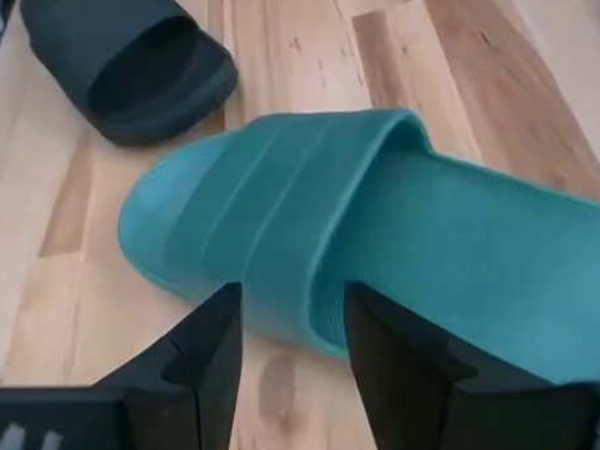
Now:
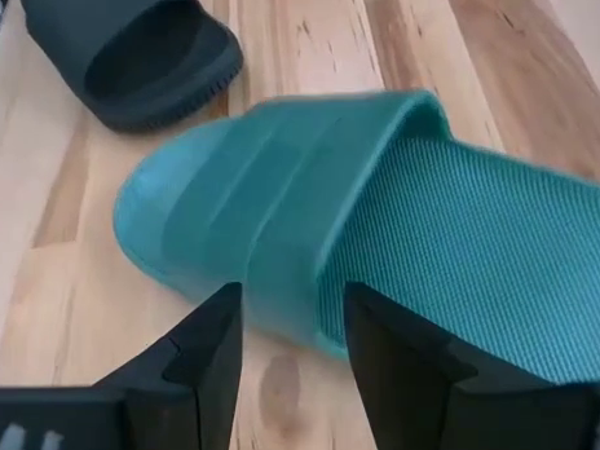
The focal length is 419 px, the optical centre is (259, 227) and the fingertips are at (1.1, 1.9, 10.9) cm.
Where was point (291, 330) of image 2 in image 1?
[287, 331]
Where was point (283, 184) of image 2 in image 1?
[279, 196]
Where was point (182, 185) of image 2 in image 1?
[185, 197]
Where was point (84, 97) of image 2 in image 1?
[87, 113]
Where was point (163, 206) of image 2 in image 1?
[166, 216]
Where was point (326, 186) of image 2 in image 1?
[318, 199]
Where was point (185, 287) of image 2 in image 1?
[189, 293]
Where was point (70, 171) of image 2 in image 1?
[74, 184]
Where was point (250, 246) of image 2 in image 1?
[249, 251]
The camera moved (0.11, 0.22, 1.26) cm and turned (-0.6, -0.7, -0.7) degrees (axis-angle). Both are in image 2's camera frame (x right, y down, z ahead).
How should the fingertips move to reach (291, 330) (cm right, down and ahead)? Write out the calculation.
Same point in image 1: (287, 331)
Lens distortion: small
Corrected for the turn = (287, 331) rotated by (0.6, 0.7, 0.7) degrees = (291, 327)
Shift in y = 327 - 330 = -3 px, too small to triangulate
Depth ≈ 13.6 cm
Right of the camera = (x - centre x) * depth / focal length = (291 - 259) * 13.6 / 419 = 1.0 cm
Down from the camera = (y - centre y) * depth / focal length = (330 - 227) * 13.6 / 419 = 3.3 cm
From the fingertips = (right, down, depth) - fingertips = (1.0, 3.3, 13.6) - (1.1, 1.9, 10.9) = (-0.1, 1.4, 2.7) cm
Would the fingertips close on that exact spot? no
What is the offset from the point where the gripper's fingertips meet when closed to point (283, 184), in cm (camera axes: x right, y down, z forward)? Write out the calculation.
Same point in image 1: (279, 196)
Lens distortion: small
Corrected for the turn = (279, 196) rotated by (0.6, 0.7, 0.7) degrees = (285, 192)
Shift in y = 192 - 184 = 8 px, too small to triangulate
Depth ≈ 14.3 cm
Right of the camera = (x - centre x) * depth / focal length = (283 - 259) * 14.3 / 419 = 0.8 cm
Down from the camera = (y - centre y) * depth / focal length = (184 - 227) * 14.3 / 419 = -1.5 cm
From the fingertips = (right, down, depth) - fingertips = (0.8, -1.5, 14.3) - (1.1, 1.9, 10.9) = (-0.3, -3.4, 3.4) cm
Would the fingertips close on that exact spot? no
